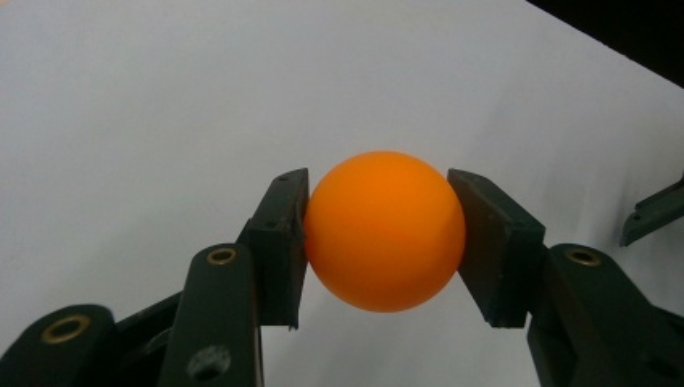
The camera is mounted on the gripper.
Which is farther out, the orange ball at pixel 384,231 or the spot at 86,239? The spot at 86,239 is the farther one.
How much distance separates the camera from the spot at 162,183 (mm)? The spot at 162,183 sits about 181 mm away.
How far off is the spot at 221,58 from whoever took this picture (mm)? Somewhere near 225 mm.
